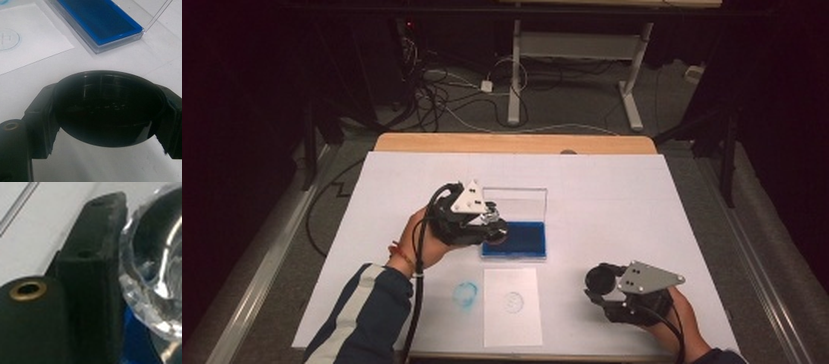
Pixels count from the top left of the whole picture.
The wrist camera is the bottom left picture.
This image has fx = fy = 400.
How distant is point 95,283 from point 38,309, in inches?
0.5 in.

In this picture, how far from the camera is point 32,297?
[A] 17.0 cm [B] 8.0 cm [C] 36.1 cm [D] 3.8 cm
B

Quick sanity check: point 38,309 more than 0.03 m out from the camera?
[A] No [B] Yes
B

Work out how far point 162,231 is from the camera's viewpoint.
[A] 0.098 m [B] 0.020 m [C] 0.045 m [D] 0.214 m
A

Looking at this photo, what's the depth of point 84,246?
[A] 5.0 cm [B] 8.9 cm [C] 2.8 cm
B

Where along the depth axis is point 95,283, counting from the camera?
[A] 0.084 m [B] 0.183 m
A

